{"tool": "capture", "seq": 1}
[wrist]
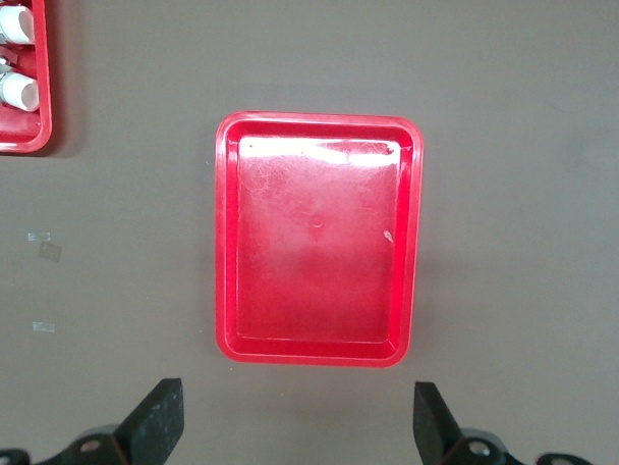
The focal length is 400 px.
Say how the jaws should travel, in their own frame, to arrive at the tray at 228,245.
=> Left: 11.9 centimeters, then up: 1.7 centimeters, then forward: 36.9 centimeters
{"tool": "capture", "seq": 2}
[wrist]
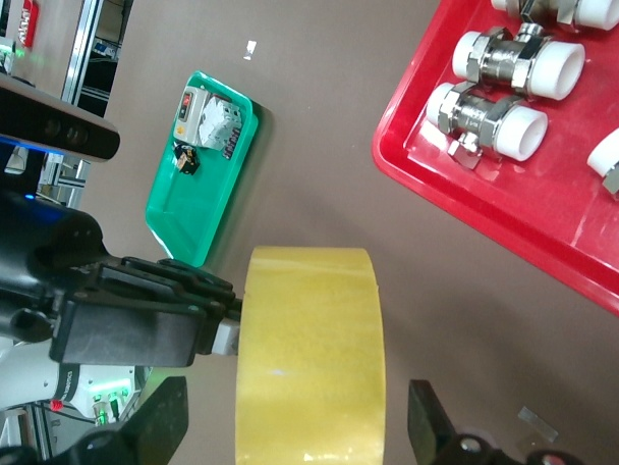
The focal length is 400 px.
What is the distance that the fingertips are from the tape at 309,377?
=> 4.3 centimeters
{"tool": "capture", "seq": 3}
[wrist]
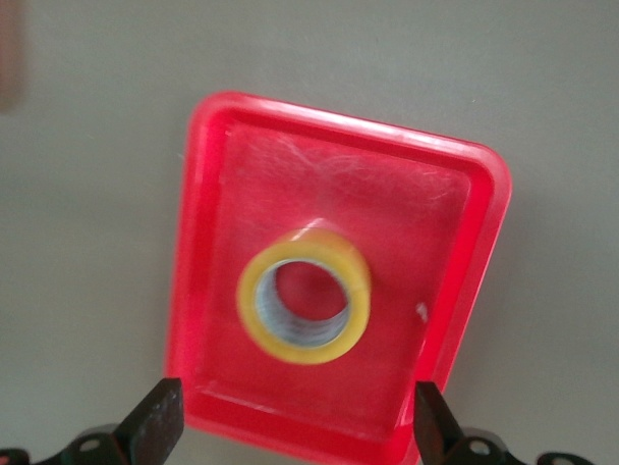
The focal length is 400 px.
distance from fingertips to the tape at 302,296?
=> 22.0 centimeters
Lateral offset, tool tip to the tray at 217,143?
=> Left: 8.3 centimeters
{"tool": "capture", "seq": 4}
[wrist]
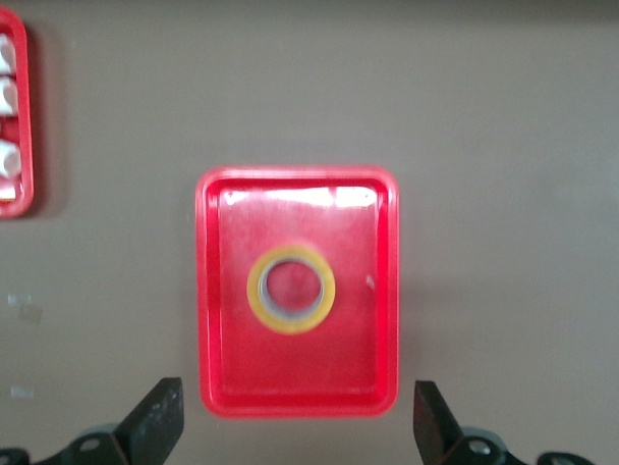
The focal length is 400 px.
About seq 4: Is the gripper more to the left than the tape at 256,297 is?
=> No
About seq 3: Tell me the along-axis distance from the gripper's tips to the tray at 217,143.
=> 19.6 centimeters
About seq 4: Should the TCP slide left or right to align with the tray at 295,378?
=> Left
